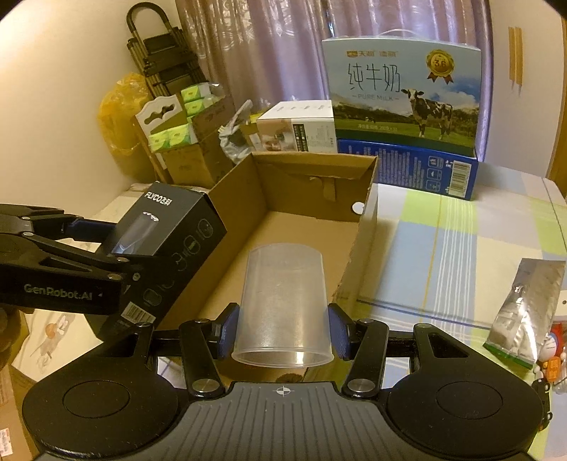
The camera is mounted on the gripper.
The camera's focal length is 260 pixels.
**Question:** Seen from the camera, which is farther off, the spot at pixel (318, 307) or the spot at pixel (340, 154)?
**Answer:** spot at pixel (340, 154)

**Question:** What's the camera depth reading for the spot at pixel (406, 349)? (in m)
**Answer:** 0.081

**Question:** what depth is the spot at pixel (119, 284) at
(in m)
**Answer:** 0.115

